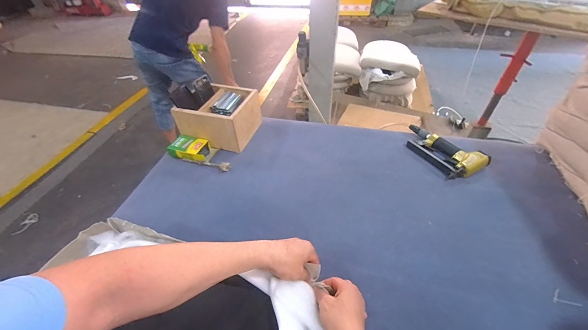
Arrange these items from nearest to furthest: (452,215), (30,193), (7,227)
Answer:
1. (452,215)
2. (7,227)
3. (30,193)

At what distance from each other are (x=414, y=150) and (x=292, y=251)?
0.572 metres

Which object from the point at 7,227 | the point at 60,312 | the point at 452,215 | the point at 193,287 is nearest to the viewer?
the point at 60,312

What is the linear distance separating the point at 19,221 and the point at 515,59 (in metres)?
2.917

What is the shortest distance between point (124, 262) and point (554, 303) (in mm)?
748

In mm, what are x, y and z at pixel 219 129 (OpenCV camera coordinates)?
(-236, -111, 811)

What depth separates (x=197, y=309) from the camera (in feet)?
1.471

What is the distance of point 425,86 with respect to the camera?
215.1 centimetres

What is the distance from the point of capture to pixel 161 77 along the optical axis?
147.6 centimetres

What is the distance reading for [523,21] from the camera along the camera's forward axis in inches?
35.34

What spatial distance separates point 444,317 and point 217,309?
0.422m

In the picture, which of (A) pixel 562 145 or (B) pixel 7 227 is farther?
(B) pixel 7 227

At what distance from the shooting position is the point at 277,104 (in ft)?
8.618

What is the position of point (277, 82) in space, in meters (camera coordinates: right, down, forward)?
(-0.183, -0.897, 2.801)

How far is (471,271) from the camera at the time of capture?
0.544 m

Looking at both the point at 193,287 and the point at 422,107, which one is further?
the point at 422,107

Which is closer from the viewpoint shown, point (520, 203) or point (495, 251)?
point (495, 251)

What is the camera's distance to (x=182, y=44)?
140.5 cm

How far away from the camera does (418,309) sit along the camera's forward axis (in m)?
0.498

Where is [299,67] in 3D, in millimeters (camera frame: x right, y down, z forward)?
(29, -499, 1315)

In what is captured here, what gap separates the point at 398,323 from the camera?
0.482 m

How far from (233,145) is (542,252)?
0.833 metres

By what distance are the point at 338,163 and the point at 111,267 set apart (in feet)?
2.019
